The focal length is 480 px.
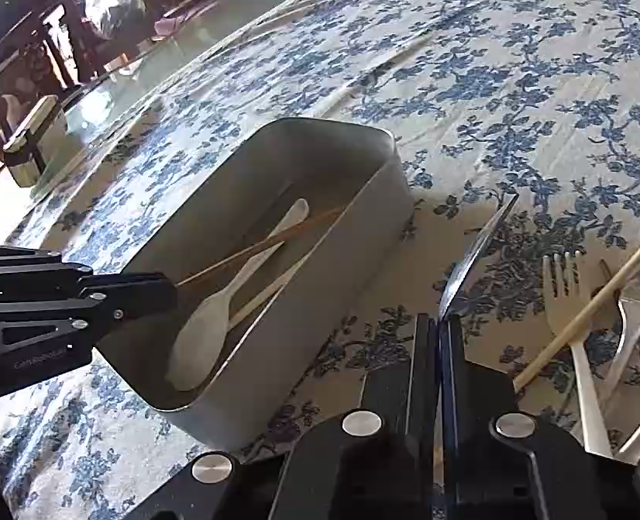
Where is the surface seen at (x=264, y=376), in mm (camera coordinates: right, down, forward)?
(-29, 57, 231)

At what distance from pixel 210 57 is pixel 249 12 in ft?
0.64

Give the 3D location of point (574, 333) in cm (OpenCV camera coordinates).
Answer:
(12.1, 3.8, 20.6)

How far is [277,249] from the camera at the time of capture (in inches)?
12.82

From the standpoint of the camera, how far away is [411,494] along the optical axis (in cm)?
7.1

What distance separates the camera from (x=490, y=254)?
26.3cm

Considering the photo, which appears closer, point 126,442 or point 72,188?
point 126,442

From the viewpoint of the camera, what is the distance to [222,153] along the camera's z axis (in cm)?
45.2

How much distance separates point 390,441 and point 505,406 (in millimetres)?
24

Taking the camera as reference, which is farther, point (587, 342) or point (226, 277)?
point (226, 277)

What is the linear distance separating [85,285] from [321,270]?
126 millimetres

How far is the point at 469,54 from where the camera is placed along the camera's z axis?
1.392ft

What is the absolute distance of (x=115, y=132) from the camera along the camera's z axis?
0.61 m

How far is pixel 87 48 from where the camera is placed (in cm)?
145.3

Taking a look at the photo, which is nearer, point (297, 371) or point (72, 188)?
point (297, 371)

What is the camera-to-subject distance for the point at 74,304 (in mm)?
204

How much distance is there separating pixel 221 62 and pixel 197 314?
0.48 metres

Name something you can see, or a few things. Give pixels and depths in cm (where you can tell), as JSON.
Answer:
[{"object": "pale chopstick", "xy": [596, 304], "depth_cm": 20.8}, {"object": "metal spoon", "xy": [479, 248]}, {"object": "tray", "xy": [316, 310], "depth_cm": 25.0}, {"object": "small container", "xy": [33, 155], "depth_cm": 62.0}]
